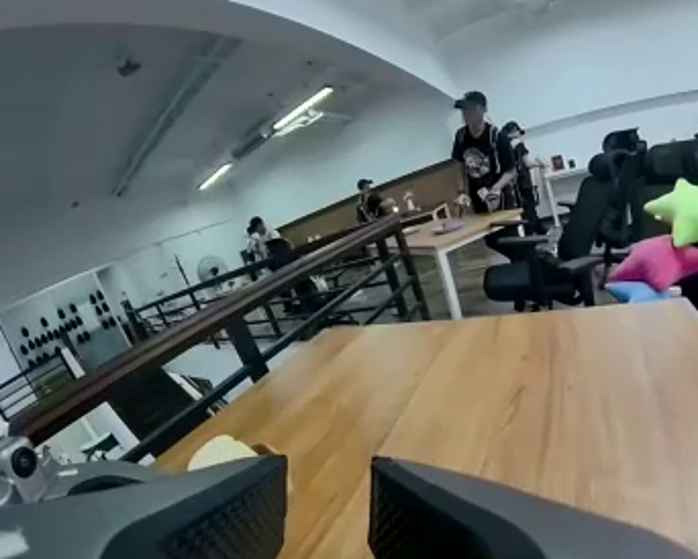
Comparing pixel (241, 190) and pixel (429, 380), the smaller distance from the camera belongs to pixel (429, 380).
Ranking pixel (143, 266) and pixel (462, 276) by depth, the farther comes out as pixel (143, 266).
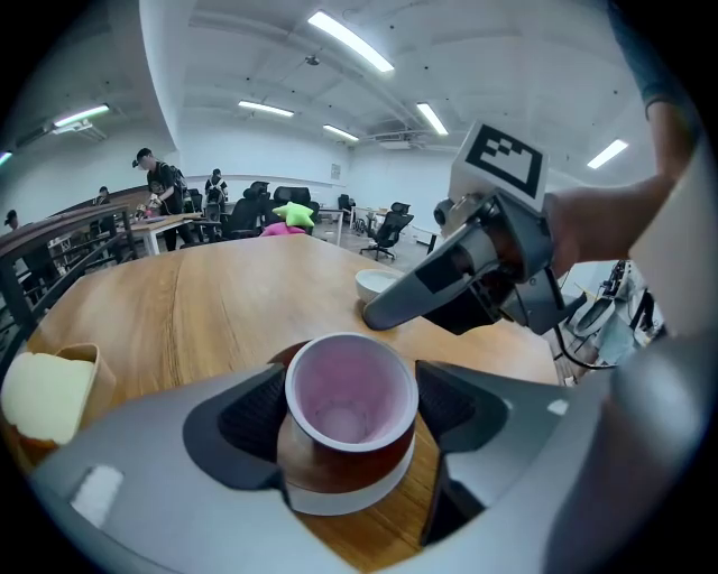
Comparing pixel (282, 158) and pixel (479, 348), the smaller distance from the camera belongs to pixel (479, 348).
Ranking pixel (383, 200) and pixel (364, 343) by depth, the farther comes out as pixel (383, 200).
